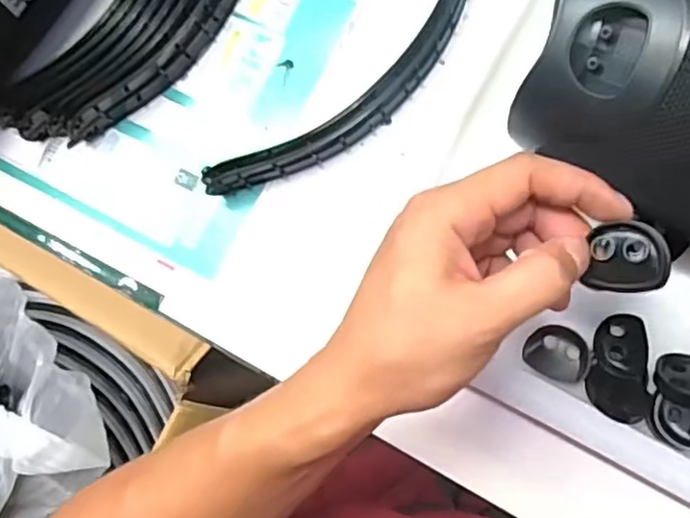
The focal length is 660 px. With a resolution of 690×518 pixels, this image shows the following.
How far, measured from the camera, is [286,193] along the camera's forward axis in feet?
1.43

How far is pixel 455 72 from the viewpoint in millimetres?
420

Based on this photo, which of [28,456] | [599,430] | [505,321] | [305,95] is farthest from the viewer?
[28,456]

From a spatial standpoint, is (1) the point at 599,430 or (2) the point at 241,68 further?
(2) the point at 241,68

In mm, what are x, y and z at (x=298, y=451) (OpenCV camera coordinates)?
(-19, 80, 275)

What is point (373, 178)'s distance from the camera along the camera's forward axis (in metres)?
0.43

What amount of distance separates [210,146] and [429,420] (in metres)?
0.23

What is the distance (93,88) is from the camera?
0.44 metres

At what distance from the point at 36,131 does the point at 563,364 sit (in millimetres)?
366

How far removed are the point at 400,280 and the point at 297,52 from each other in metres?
0.24

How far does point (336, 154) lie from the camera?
16.82 inches

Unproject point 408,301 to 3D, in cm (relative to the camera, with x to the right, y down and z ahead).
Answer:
(2.5, 1.6, 25.5)

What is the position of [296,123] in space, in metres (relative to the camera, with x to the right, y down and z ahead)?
(-0.030, -0.089, 0.443)

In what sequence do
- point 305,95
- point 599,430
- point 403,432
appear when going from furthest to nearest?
1. point 305,95
2. point 403,432
3. point 599,430

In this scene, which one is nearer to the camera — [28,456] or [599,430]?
[599,430]

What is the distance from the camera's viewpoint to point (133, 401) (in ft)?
1.97

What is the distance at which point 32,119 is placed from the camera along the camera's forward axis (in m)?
0.45

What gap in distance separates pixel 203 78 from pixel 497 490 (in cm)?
32.7

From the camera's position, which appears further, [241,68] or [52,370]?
[52,370]

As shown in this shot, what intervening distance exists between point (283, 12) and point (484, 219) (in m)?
0.26

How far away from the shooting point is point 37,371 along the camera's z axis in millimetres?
538

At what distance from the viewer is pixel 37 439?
1.800ft

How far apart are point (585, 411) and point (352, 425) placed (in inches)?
5.63
